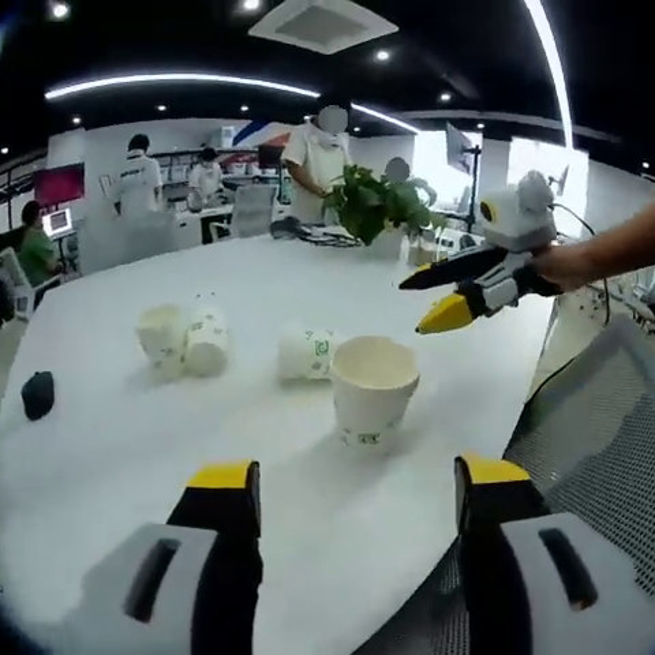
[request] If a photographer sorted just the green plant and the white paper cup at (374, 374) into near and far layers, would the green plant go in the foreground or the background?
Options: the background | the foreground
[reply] the background
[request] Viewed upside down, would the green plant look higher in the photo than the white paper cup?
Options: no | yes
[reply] no
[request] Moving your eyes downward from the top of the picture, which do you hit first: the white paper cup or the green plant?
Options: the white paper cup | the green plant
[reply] the green plant
